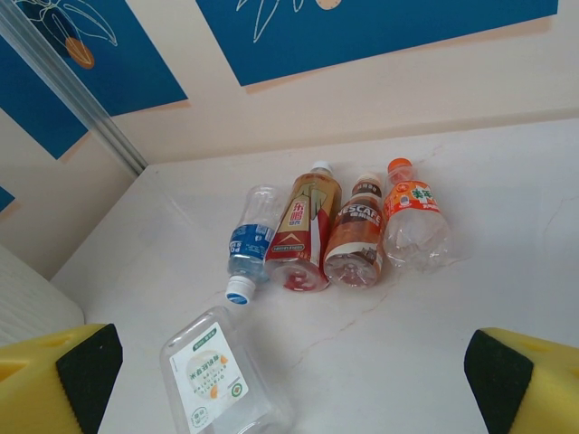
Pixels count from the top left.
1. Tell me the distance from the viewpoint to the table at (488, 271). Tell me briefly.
Estimated at 0.336 m.
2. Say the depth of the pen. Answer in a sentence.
I'd need a view that shows the pen, and this one doesn't.
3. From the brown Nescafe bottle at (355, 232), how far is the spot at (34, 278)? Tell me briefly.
About 0.433 m, straight-line.
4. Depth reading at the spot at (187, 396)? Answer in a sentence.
The depth is 0.316 m.
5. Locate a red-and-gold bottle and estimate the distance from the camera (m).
(301, 226), 0.387 m
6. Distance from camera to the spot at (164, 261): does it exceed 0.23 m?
yes
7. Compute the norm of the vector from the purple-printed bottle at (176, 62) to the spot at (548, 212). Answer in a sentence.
No purple-printed bottle in view, so I can't say.
